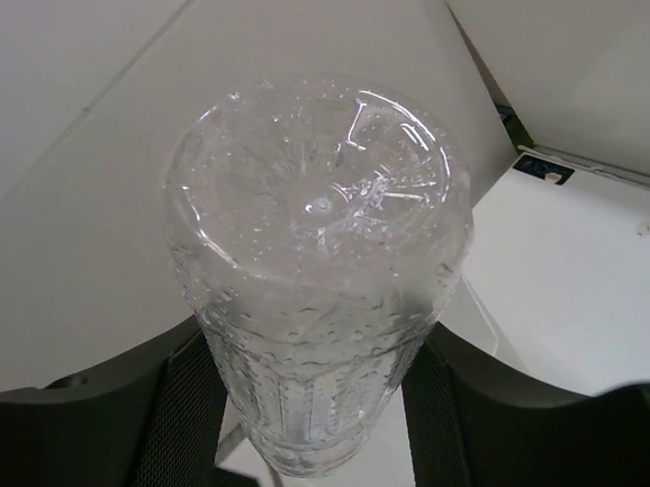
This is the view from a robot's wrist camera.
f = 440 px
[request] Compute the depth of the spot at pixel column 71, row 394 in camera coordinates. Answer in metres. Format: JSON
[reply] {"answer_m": 0.07}
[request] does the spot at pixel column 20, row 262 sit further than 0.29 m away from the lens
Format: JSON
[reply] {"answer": true}
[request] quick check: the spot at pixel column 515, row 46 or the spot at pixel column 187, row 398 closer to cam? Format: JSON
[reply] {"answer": "spot at pixel column 187, row 398"}
